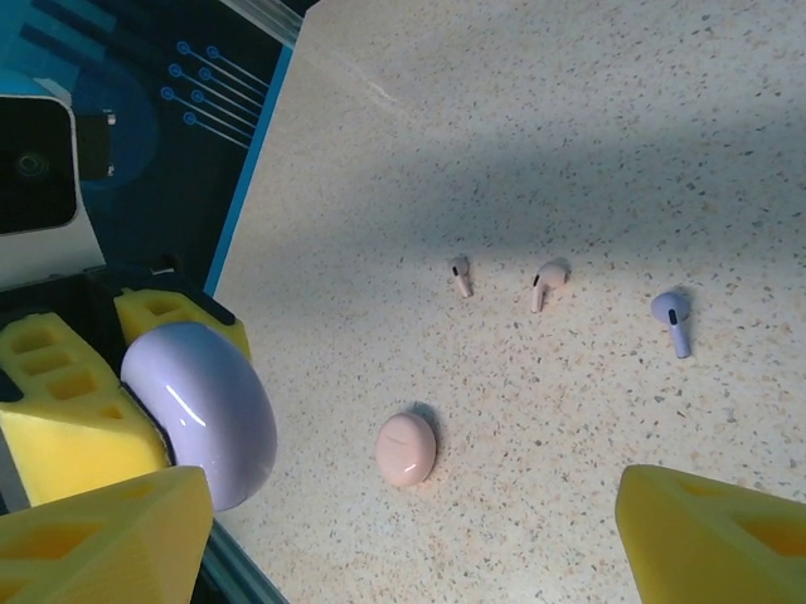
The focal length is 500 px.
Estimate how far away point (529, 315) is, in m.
0.310
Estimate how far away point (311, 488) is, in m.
0.419
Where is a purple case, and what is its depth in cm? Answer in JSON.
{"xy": [202, 409], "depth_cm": 10.8}
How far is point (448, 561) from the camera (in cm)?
30.1
